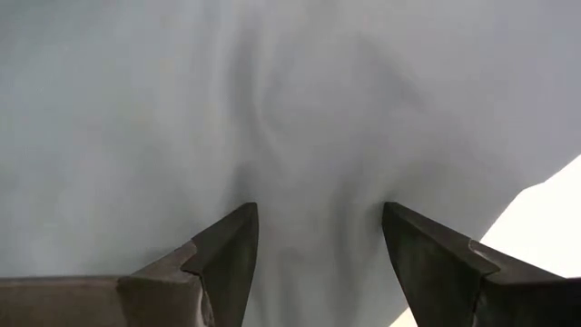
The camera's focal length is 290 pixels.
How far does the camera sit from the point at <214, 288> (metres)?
around 0.065 metres
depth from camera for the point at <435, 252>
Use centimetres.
around 7.3 centimetres
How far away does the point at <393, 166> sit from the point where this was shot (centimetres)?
around 12.0 centimetres
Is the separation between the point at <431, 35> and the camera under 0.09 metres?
no
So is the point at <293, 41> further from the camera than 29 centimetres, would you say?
no
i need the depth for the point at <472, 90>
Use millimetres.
around 119 millimetres
